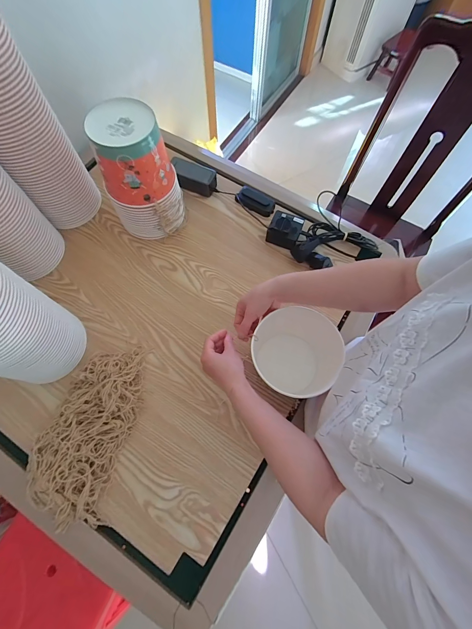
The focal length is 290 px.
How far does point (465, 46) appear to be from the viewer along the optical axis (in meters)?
0.779

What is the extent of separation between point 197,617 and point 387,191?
1367 mm

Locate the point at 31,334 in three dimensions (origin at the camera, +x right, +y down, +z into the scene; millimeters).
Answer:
(-335, 32, 473)

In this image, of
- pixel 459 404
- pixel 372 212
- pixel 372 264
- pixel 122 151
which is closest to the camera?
pixel 459 404

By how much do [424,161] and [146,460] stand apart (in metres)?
1.270

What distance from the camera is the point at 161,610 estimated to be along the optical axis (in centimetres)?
48.8

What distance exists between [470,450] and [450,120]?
1110 mm

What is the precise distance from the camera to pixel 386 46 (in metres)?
1.933

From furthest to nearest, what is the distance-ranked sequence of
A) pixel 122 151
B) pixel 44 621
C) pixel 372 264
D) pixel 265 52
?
pixel 265 52, pixel 44 621, pixel 122 151, pixel 372 264

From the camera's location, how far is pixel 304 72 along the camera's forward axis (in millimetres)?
2140

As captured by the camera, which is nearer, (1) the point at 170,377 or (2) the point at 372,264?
(2) the point at 372,264

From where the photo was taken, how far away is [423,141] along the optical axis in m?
0.968

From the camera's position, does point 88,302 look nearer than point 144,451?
No

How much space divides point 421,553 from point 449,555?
0.021 meters

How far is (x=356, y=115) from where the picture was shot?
6.858 ft

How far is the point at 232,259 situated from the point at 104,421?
0.452m

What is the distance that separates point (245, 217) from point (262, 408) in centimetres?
51.8

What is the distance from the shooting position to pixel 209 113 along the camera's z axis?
51.98 inches

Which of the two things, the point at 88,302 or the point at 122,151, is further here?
the point at 88,302

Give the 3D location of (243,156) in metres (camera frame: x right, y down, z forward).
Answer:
(0.055, -1.093, 1.993)

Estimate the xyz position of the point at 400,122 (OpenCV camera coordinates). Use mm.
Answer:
(1145, -1341, 2010)

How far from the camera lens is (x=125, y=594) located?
499 mm

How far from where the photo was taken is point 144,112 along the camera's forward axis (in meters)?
0.547
